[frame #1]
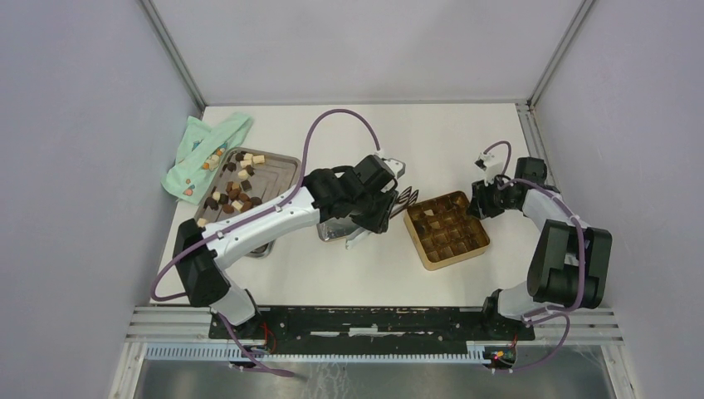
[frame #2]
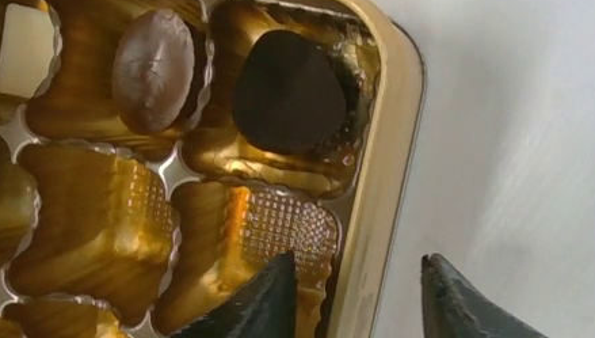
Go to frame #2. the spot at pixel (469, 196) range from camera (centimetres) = 17.5
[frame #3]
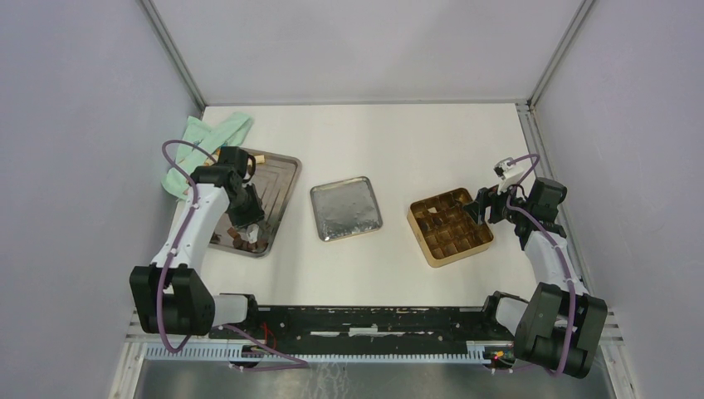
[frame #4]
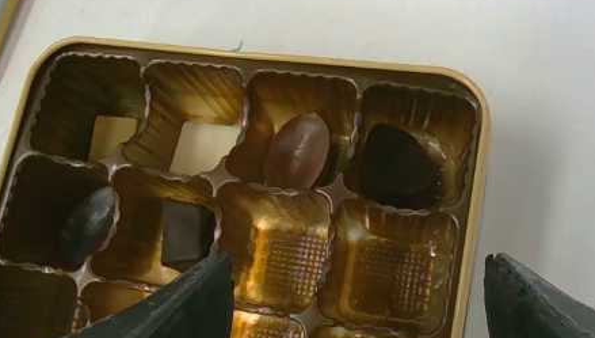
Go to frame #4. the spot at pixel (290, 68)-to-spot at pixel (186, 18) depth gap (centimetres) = 8.5
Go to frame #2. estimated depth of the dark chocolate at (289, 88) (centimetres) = 15.9
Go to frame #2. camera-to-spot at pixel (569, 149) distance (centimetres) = 16.4
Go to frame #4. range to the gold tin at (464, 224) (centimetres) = 18.3
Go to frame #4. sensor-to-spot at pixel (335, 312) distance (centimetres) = 21.9
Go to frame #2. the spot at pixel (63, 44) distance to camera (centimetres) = 16.0
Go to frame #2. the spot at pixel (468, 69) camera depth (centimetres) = 17.1
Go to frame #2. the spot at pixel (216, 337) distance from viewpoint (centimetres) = 9.1
